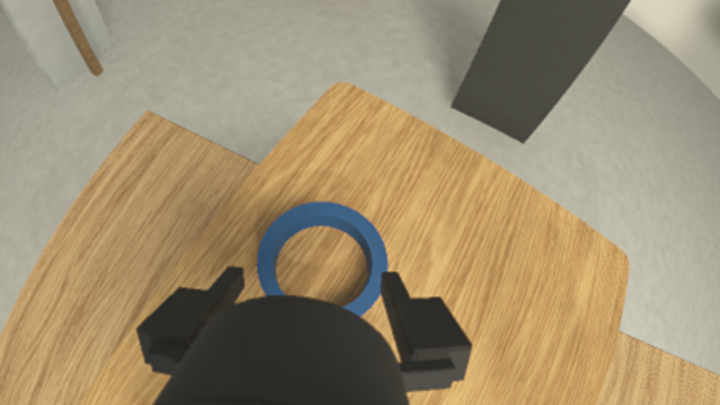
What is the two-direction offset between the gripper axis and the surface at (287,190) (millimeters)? You'd go 32 mm left and 23 mm up.
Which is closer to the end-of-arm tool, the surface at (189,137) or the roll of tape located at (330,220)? The roll of tape located at (330,220) is the closer one.
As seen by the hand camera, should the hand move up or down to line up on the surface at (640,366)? Move the hand down.
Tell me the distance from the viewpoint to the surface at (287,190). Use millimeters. Maybe 300 mm.
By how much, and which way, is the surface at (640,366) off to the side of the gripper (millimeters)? That's 357 mm right.
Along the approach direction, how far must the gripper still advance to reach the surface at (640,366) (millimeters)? It's 50 mm.
